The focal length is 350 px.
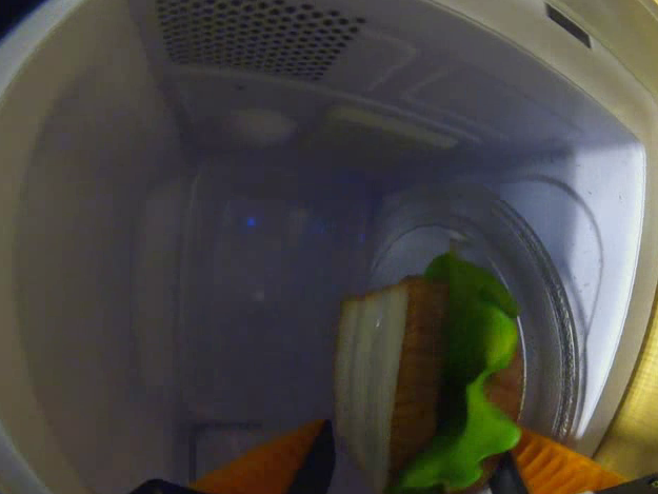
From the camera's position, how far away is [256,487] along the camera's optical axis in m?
0.07

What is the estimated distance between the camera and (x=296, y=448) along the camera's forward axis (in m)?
0.10

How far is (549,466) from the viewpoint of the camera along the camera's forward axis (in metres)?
0.06

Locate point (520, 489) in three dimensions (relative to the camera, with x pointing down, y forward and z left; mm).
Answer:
(74, 57, -48)

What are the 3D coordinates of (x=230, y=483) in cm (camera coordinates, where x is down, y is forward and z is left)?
(7.3, 7.0, 3.3)

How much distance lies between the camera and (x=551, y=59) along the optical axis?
0.213 feet

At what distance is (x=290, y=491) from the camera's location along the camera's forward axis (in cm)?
6.9

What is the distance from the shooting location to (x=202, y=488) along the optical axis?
6.7cm

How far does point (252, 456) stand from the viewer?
8.9cm

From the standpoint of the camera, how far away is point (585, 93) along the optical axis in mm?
70

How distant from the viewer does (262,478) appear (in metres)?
0.07
